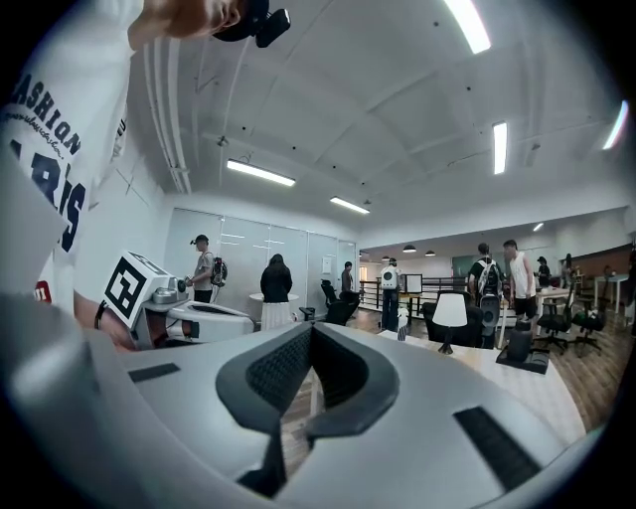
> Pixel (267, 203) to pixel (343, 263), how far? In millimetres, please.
Around 2946mm.
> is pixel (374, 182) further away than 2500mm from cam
Yes.
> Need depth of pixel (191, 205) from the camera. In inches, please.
Around 101.3in.
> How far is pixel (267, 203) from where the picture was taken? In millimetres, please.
Around 3570mm.
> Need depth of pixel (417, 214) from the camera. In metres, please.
Around 3.687m.
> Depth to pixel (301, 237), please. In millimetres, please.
Around 4059mm.
